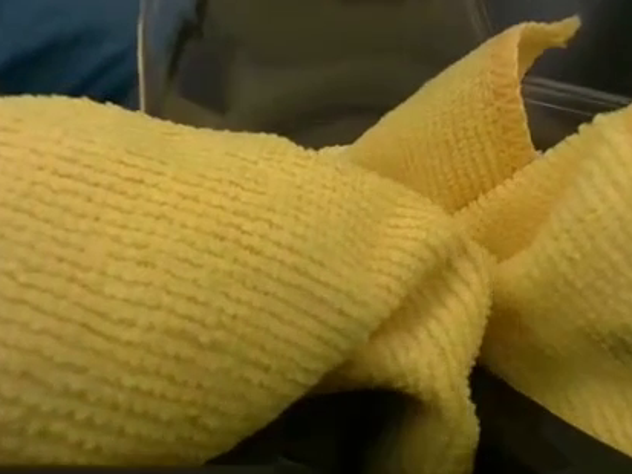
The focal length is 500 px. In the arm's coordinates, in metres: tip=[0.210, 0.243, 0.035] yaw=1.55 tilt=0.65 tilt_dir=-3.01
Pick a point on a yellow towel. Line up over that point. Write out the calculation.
Yellow towel: at (138, 275)
Going straight down, the gripper lands at: (397, 362)
Gap right in the image: about -0.029 m
Gap up in the image: about 0.002 m
Image right, in the arm's axes = (cos(yaw), sin(yaw)) = (cos(1.55), sin(1.55)) = (0.021, 1.000)
Image up, in the arm's axes = (-sin(yaw), cos(yaw)) = (-1.000, 0.021)
Move = gap right * image right + gap up * image up = -0.029 * (0.021, 1.000) + 0.002 * (-1.000, 0.021) = (-0.003, -0.029) m
Goal = tip + move = (0.210, 0.243) + (-0.003, -0.029) = (0.207, 0.214) m
Length of the move = sqrt((-0.003)^2 + (-0.029)^2) = 0.029 m
Lined up before moving (within 0.02 m)? 0.029 >= 0.02, so no
